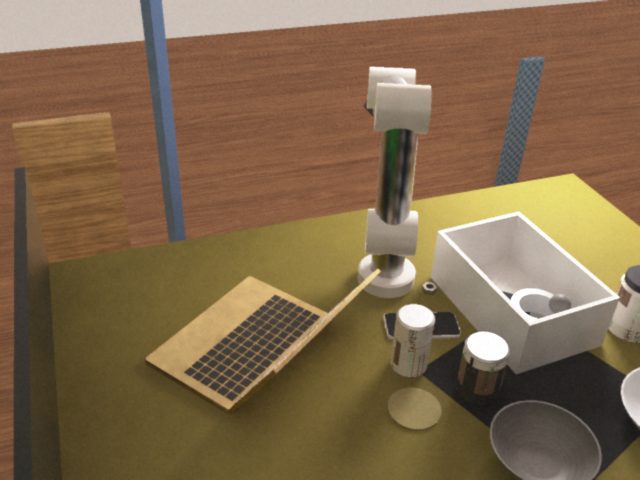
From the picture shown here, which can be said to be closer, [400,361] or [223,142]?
[400,361]

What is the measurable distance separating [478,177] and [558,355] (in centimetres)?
250.3

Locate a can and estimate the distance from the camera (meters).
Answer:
(482, 368), 1.138 meters

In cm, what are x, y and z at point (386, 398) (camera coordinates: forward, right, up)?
(120.1, 11.5, -27.4)

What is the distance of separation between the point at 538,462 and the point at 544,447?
34mm

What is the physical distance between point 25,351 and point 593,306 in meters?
0.935

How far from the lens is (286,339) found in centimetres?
129.3

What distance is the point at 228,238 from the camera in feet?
5.153

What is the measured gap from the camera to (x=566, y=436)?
3.687 ft

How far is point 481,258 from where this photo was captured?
1.498 metres

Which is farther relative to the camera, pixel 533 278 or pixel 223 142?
pixel 223 142

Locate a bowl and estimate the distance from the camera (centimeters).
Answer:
(544, 443), 112.7 centimeters

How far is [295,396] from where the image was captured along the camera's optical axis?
3.932ft

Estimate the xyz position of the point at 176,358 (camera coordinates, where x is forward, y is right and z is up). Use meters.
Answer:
(1.246, -0.258, -0.213)

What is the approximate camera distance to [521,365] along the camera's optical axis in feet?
4.090

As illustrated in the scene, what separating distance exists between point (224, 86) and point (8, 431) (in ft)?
9.309

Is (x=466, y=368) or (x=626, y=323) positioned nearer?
(x=466, y=368)

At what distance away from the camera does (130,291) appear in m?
1.411

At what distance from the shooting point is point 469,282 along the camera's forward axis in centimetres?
133.7
